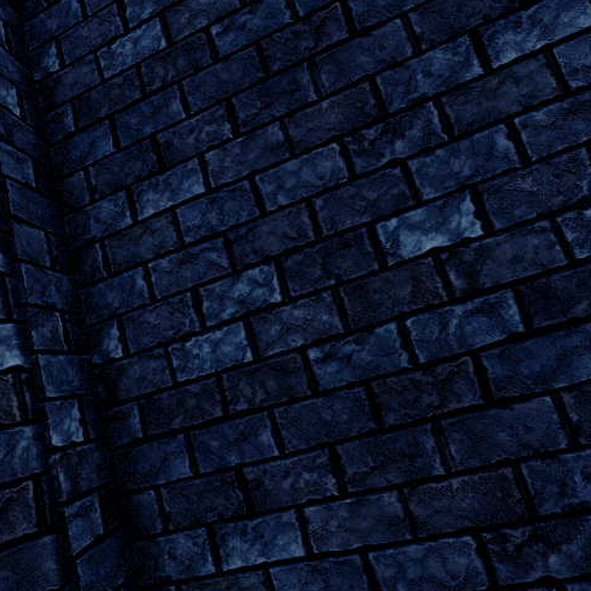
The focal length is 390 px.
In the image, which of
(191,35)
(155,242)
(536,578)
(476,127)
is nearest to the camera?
(536,578)

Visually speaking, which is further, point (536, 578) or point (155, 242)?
point (155, 242)

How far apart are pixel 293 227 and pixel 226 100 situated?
66 centimetres

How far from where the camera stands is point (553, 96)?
151cm

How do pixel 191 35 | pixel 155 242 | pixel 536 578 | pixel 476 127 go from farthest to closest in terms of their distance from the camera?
pixel 191 35 → pixel 155 242 → pixel 476 127 → pixel 536 578

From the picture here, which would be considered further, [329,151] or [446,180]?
[329,151]

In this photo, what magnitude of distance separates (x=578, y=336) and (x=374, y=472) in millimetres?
806

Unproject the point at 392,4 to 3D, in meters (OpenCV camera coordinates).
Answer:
(0.37, -1.13, 1.68)

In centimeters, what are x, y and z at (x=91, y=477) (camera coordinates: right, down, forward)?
(-81, 72, 143)

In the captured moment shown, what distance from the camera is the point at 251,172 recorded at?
5.51ft

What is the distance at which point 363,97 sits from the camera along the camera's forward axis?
5.38ft

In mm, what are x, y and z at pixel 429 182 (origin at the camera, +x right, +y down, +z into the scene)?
(483, -406, 1536)

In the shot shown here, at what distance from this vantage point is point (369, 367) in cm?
146

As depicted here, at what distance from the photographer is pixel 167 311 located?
1.65m

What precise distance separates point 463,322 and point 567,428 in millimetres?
452

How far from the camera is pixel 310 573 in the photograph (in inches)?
53.8

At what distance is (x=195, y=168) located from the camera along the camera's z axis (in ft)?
5.69

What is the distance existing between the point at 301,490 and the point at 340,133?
4.56ft

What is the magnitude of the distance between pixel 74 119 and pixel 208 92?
0.71 metres

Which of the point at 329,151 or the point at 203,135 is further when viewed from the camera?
the point at 203,135

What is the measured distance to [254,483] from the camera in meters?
1.46

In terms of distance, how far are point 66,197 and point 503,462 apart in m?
2.12

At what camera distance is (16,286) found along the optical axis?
1.44m
